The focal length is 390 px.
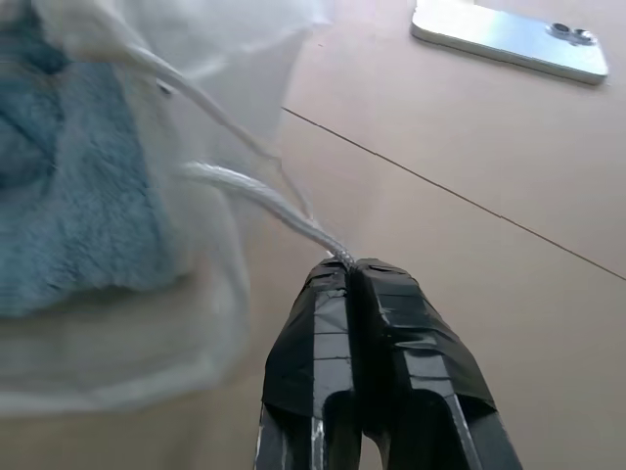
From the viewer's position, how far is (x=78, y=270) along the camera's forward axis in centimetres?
10.6

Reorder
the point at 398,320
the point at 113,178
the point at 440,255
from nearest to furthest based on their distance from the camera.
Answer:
the point at 398,320 < the point at 113,178 < the point at 440,255

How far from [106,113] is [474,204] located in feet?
0.595

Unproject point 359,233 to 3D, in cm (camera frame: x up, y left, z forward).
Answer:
(0.1, -2.5, 18.9)

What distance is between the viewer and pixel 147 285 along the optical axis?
0.109 m

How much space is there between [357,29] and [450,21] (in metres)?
0.088

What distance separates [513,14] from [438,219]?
0.980ft

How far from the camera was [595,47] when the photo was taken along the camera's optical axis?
0.343 m

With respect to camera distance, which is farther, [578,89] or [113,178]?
[578,89]

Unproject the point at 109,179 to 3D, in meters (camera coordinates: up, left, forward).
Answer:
(0.015, 0.053, 0.103)

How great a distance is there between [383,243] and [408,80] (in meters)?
0.149

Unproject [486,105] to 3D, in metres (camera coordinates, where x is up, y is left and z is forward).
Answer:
(0.092, -0.126, 0.272)

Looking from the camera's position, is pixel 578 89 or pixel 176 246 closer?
pixel 176 246

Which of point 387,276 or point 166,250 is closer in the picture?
point 387,276

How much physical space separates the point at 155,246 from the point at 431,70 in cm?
26.4

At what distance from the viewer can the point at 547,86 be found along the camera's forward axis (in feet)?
0.995

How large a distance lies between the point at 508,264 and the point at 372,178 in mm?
81

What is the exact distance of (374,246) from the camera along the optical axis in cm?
18.6

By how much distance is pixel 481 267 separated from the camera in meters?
0.188

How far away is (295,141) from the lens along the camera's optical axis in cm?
21.9

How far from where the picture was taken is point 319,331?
64 mm

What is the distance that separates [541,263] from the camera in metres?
0.192

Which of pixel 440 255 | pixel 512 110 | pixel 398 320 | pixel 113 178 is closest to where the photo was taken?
pixel 398 320
